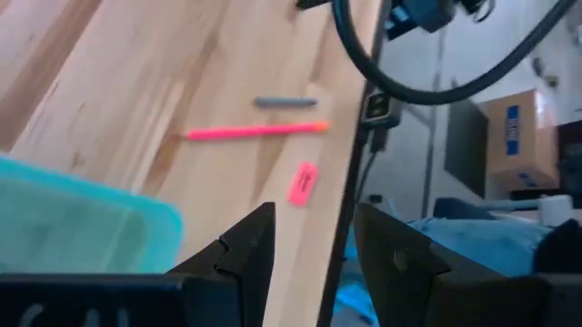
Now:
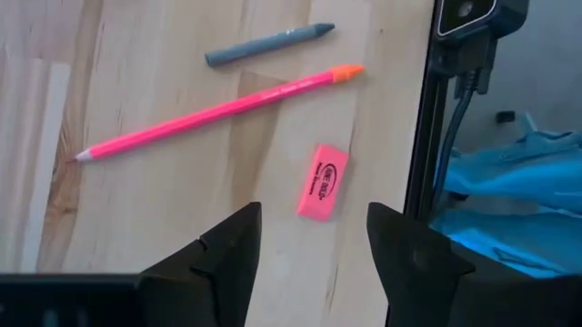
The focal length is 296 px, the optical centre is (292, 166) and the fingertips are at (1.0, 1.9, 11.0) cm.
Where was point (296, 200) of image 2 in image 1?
[288, 190]
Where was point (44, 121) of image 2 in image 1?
[164, 109]
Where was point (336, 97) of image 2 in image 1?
[313, 139]
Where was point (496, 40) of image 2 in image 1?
[387, 129]
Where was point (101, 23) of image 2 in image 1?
[206, 68]
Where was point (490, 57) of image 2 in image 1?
[385, 138]
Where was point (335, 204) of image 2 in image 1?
[308, 197]
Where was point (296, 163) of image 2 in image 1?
[291, 169]
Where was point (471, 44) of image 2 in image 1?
[378, 128]
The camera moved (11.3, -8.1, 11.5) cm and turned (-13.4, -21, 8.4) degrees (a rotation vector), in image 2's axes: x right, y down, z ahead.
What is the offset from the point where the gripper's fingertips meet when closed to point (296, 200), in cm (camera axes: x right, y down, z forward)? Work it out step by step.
In image 1: (288, 190)
Lens distortion: small
Without the rotation = (288, 190) rotated by (13.4, 21, -8.4) degrees = (400, 111)
Disparity in x = 400 − 296 = 104 px
Pixels from centre = 400 − 292 = 108 px
Depth = (focal length × move right − pixels from centre × move ahead) ÷ disparity = (296 × 11.3 − 108 × 11.5) ÷ 104 = (3344.8 − 1242) ÷ 104 = 2102.8 ÷ 104 = 20.2 cm
Right of the camera = (x − centre x) × depth ÷ focal length = (296 − 292) × 20.2 ÷ 296 = 0.3 cm
Down from the camera = (y − centre y) × depth ÷ focal length = (200 − 166) × 20.2 ÷ 296 = 2.3 cm
From the fingertips = (right, down, depth) − fingertips = (0.3, 2.3, 20.2) − (1.0, 1.9, 11.0) = (-0.7, 0.4, 9.2) cm
Between the fingers? no
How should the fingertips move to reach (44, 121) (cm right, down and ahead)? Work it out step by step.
In image 1: (164, 109)
Lens distortion: small
Without the rotation = (164, 109) rotated by (13.4, 21, -8.4) degrees = (264, 53)
Disparity in x = 264 − 44 = 220 px
Pixels from centre = 264 − 292 = -28 px
Depth = (focal length × move right − pixels from centre × move ahead) ÷ disparity = (296 × 11.3 − (-28) × 11.5) ÷ 220 = (3344.8 − (-322)) ÷ 220 = 3666.8 ÷ 220 = 16.7 cm
Right of the camera ≈ -14.3 cm
Down from the camera ≈ -2.6 cm
From the fingertips = (right, down, depth) − fingertips = (-14.3, -2.6, 16.7) − (1.0, 1.9, 11.0) = (-15.3, -4.5, 5.7) cm
Between the fingers? no
